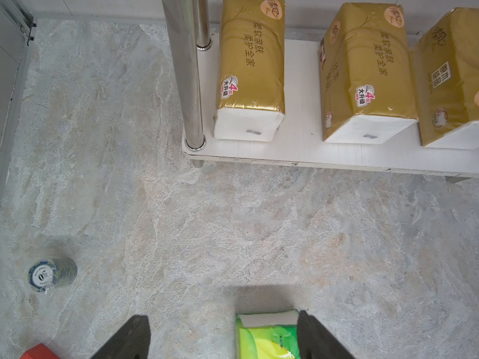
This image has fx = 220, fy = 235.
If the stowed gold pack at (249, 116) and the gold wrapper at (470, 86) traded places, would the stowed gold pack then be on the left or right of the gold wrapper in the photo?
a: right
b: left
a
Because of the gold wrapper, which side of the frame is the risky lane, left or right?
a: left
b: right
b
